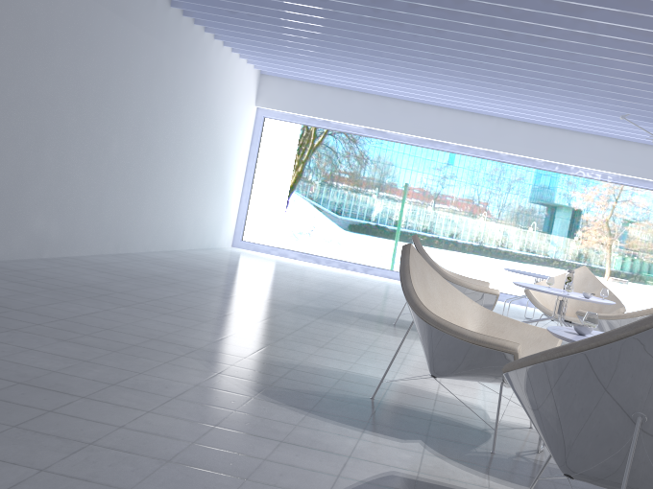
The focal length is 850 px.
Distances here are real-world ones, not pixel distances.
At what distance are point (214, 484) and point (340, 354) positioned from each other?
261 centimetres

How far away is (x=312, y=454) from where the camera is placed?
9.66 feet

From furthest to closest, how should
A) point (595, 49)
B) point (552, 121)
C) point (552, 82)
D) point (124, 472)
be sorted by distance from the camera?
point (552, 121) → point (552, 82) → point (595, 49) → point (124, 472)

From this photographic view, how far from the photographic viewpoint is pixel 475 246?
13263mm

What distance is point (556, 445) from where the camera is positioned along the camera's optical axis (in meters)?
2.43

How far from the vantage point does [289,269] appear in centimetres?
1023

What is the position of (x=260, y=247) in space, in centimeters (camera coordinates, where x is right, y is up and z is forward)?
(-93, -5, 1218)

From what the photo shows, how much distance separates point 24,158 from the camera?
6.45m

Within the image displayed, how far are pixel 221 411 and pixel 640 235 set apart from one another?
35.8 ft

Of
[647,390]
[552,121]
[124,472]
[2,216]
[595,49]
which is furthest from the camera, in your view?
[552,121]

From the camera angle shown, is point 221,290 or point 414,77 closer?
point 221,290

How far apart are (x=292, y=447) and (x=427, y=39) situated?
5501mm

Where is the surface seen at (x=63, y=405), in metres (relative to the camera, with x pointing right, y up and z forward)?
(-0.91, -0.56, 3.02)

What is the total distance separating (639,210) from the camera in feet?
42.1

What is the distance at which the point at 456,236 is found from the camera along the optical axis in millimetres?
13311

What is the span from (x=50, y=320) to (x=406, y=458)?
224 centimetres

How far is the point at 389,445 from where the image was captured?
3.24 meters

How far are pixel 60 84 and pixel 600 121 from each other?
20.9ft

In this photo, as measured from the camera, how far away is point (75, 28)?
6.81 m

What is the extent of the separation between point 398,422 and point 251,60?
8357 millimetres

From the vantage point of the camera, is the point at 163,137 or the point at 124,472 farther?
the point at 163,137

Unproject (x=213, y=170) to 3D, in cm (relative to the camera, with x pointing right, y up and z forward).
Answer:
(-140, 92, 1078)

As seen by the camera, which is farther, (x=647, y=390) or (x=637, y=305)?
(x=637, y=305)
